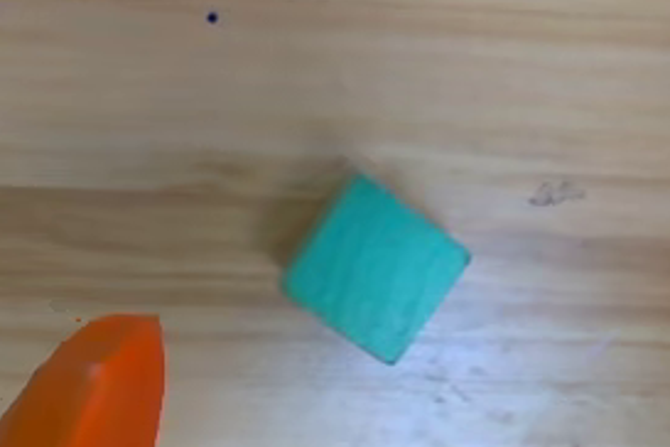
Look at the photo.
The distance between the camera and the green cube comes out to 27.3 cm.
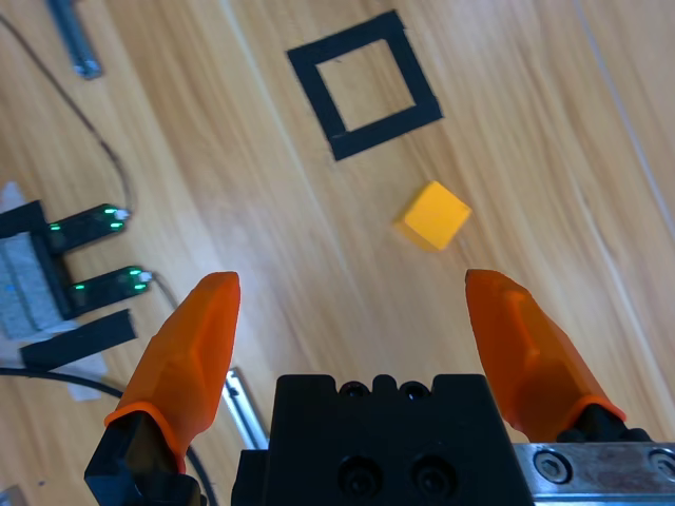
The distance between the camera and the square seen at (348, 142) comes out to 34.6 cm.
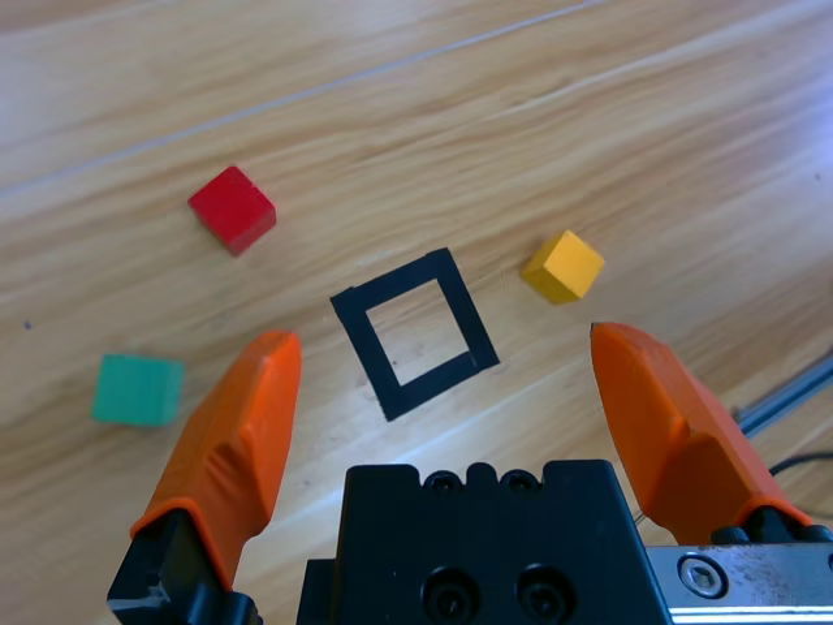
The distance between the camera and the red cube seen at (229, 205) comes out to 33.6 cm.
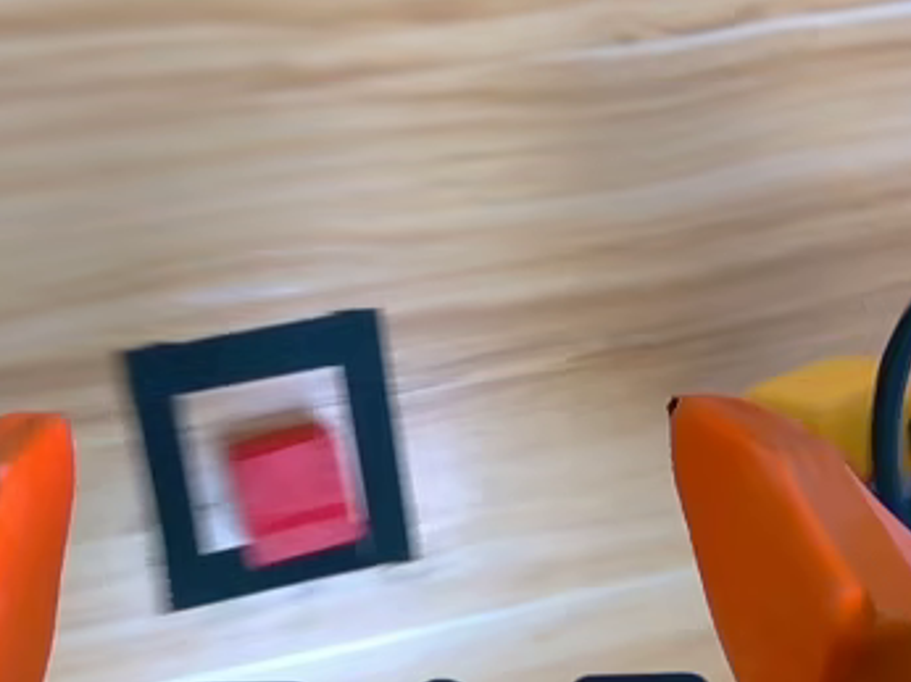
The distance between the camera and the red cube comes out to 38.2 cm.
